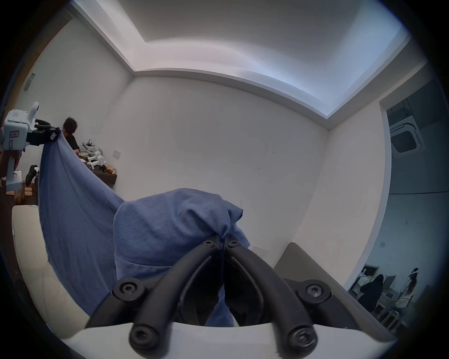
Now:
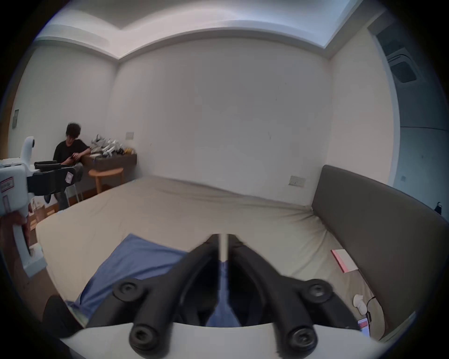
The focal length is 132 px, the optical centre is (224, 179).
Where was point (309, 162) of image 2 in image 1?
[275, 237]
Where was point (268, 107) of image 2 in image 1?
[248, 174]
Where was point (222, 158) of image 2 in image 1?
hidden
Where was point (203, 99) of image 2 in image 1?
[189, 148]
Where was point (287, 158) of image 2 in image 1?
[254, 229]
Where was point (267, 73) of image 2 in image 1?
[258, 137]
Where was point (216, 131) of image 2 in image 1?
[191, 184]
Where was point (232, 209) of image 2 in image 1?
hidden
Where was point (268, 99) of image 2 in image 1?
[251, 166]
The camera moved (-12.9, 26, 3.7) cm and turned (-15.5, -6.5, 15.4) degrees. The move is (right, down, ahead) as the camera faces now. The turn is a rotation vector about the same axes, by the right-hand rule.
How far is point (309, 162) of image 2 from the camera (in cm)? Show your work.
In image 1: (275, 237)
Lens distortion: too large to triangulate
Depth by eye ≈ 120.4 cm
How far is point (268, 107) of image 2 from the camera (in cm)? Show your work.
In image 1: (248, 174)
Lens distortion: too large to triangulate
Depth by eye ≈ 115.5 cm
